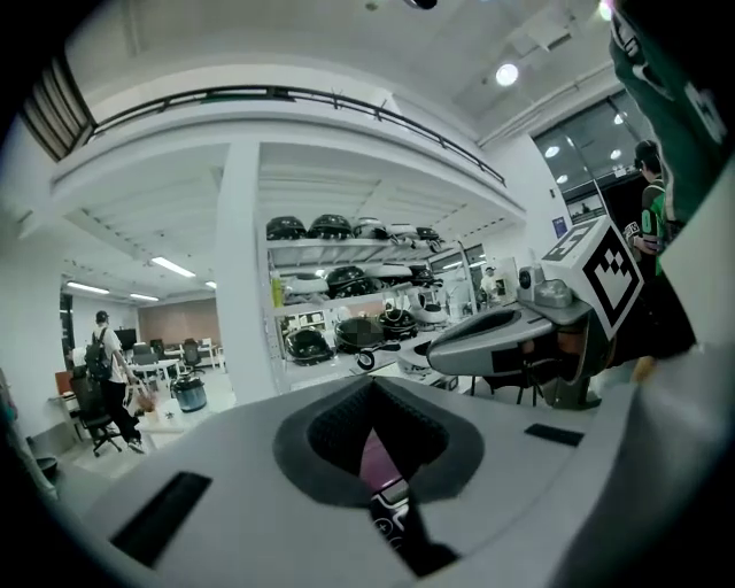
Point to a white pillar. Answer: (241, 264)
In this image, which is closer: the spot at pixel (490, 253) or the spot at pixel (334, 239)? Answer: spot at pixel (334, 239)
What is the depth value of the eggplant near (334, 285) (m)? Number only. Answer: Eggplant not visible.
